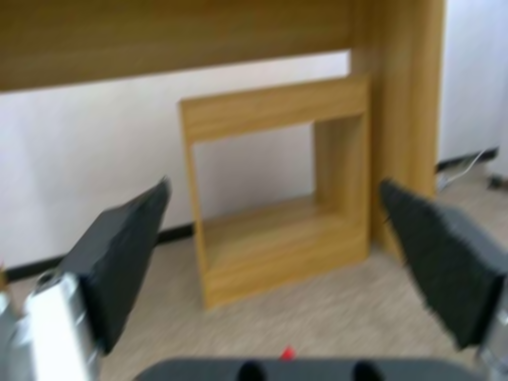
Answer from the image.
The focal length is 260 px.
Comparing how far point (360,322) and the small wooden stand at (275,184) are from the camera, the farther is the small wooden stand at (275,184).
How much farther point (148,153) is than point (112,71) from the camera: 337 mm.
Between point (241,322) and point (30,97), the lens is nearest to point (241,322).
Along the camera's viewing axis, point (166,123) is 1155 mm out.
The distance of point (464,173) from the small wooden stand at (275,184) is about 1110 mm.
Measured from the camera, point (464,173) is 1465 mm away.
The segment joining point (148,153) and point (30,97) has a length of 467 mm.
